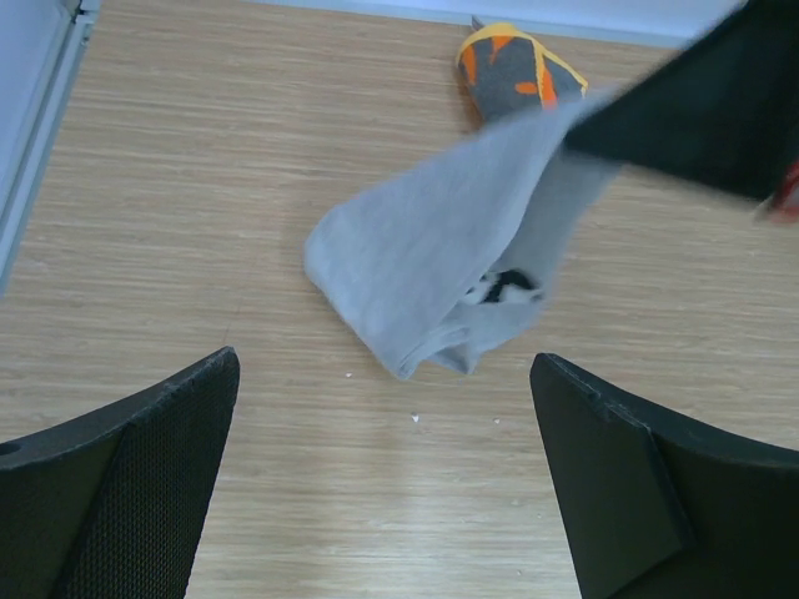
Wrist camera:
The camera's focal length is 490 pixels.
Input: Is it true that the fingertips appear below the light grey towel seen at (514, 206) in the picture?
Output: yes
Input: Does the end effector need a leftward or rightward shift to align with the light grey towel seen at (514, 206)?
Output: right
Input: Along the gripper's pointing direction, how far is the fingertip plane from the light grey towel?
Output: 104 millimeters
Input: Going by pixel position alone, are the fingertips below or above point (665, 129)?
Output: below
